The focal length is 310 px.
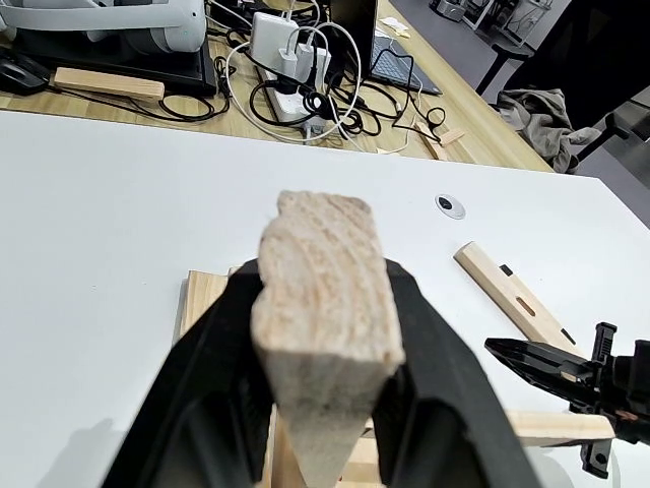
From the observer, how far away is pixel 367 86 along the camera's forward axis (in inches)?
28.74

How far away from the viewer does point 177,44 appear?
1.437 ft

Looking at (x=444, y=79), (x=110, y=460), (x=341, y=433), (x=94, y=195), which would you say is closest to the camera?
(x=341, y=433)

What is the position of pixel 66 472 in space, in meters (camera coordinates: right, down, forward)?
(-0.166, 0.143, 0.195)

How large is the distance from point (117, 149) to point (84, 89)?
12.9 centimetres

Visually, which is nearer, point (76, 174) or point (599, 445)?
point (599, 445)

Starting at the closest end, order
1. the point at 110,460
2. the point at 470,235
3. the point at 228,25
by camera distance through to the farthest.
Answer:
the point at 110,460
the point at 470,235
the point at 228,25

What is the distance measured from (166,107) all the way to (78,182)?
0.185 metres

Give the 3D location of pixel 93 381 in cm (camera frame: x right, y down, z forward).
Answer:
(-17.1, 9.7, 22.9)

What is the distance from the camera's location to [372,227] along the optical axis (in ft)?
0.242

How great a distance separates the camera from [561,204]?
2.235ft

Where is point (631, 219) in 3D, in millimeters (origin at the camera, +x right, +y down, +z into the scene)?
(778, -82, 770)

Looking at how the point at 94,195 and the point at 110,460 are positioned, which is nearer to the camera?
the point at 110,460

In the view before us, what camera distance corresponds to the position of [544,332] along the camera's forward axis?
1.330 feet

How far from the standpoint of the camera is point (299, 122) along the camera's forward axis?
0.502 metres

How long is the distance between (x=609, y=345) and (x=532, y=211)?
440mm

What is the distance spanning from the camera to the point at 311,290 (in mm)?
62

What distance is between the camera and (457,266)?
0.445 metres

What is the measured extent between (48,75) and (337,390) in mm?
541

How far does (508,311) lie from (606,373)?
188 millimetres

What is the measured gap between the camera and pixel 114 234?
30.3 cm

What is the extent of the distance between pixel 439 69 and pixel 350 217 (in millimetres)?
1176

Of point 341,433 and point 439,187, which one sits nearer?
point 341,433
